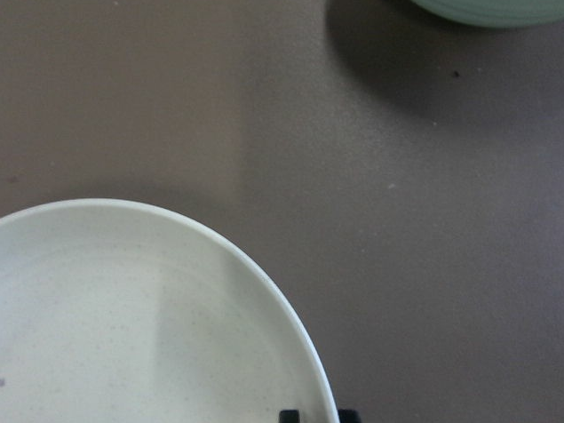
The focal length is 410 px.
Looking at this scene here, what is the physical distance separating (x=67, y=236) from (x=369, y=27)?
0.161 meters

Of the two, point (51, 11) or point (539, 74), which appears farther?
point (51, 11)

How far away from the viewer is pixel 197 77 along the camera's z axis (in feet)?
0.642

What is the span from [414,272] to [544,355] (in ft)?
0.185

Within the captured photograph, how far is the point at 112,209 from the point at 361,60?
12.6 centimetres

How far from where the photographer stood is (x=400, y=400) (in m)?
0.159

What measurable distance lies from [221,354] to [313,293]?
0.044 metres

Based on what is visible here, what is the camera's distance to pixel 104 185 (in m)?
0.191

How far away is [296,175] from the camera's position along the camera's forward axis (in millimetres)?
181

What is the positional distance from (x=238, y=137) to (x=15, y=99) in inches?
4.62

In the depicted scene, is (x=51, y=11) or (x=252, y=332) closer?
(x=252, y=332)

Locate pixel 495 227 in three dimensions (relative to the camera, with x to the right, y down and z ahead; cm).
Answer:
(8.7, 0.6, 16.7)

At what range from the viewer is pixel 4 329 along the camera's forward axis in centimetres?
17.2

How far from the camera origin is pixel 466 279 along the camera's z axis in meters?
0.165

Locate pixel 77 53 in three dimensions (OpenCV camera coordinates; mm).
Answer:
(-103, -79, 206)

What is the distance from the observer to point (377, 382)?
16.1cm

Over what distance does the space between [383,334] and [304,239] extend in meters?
0.050

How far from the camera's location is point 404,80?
0.602 feet

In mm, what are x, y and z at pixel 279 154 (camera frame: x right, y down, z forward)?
(-1, -26, 184)

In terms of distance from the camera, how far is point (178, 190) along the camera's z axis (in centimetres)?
18.6
